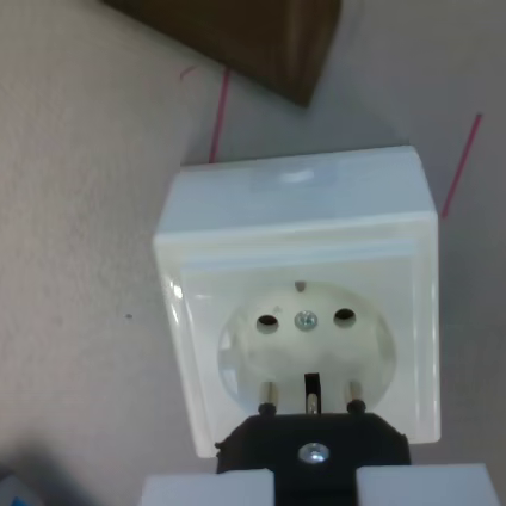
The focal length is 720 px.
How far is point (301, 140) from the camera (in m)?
0.191
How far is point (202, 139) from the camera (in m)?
0.191
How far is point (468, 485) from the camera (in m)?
0.104
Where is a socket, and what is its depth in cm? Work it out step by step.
Pixel: (298, 261)
Opposite edges: (168, 311), (437, 293)
Size in the image = sqrt((437 - 168)^2 + (311 - 293)^2) = 270 px
Physical size ≈ 5.8 cm
Depth = focal length * physical size / size in the image = 720 * 5.8 / 270 = 15.5 cm
